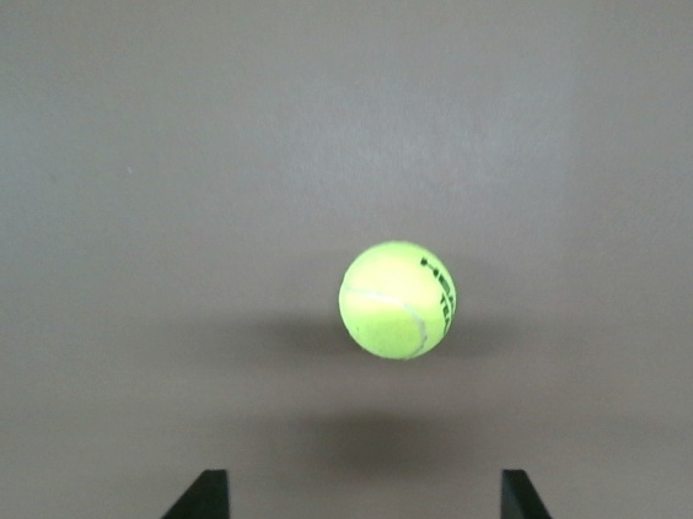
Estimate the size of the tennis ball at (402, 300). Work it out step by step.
Actual size ≈ 6.4 cm
Edge pixels: (339, 300), (456, 300)
Size in pixels = 456 − 339 = 117 px
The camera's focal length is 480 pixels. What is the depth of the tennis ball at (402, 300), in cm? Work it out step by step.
Depth = focal length × actual size / size in pixels = 480 × 6.4 / 117 = 26.3 cm
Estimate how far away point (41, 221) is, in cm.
28.7
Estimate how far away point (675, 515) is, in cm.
32.3
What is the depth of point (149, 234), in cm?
29.0
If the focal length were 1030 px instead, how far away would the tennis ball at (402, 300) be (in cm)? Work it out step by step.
Depth = focal length × actual size / size in pixels = 1030 × 6.4 / 117 = 56.3 cm
